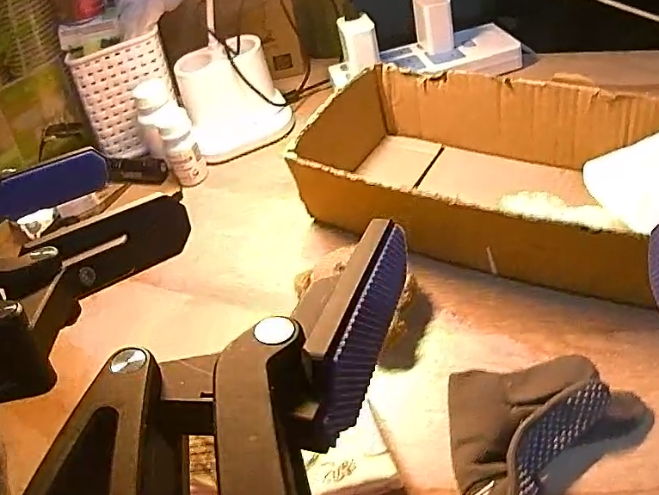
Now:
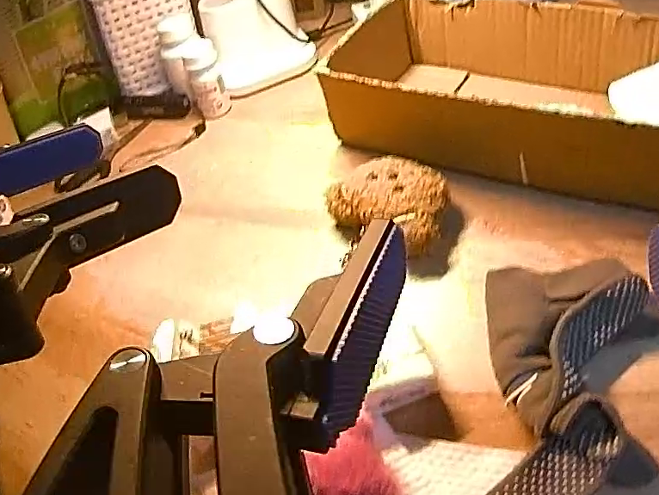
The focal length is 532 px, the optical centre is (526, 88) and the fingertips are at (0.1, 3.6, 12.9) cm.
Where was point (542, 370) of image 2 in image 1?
[499, 477]
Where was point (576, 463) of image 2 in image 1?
out of view
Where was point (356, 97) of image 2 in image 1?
[324, 184]
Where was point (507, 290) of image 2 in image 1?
[468, 395]
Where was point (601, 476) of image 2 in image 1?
out of view
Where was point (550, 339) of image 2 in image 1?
[508, 447]
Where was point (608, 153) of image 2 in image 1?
[575, 253]
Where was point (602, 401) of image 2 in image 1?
out of view
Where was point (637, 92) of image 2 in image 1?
[611, 178]
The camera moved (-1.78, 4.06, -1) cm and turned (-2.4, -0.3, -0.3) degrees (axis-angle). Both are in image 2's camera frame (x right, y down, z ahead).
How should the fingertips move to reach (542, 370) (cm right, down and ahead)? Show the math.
Same point in image 1: (499, 477)
Lens distortion: too large to triangulate
Depth ≈ 19.7 cm
Right of the camera ≈ 0.6 cm
Down from the camera ≈ 11.6 cm
From the fingertips = (right, down, depth) − fingertips = (0.6, 11.6, 19.7) − (0.1, 3.6, 12.9) = (0.5, 8.0, 6.8) cm
Would the fingertips close on that exact spot? no
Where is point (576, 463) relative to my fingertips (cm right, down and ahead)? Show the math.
Same point in image 1: out of view, so can't triangulate
Depth ≈ 16.1 cm
Right of the camera ≈ 1.9 cm
Down from the camera ≈ 13.9 cm
From the fingertips = (right, down, depth) − fingertips = (1.9, 13.9, 16.1) − (0.1, 3.6, 12.9) = (1.8, 10.3, 3.2) cm
Would the fingertips close on that exact spot? no
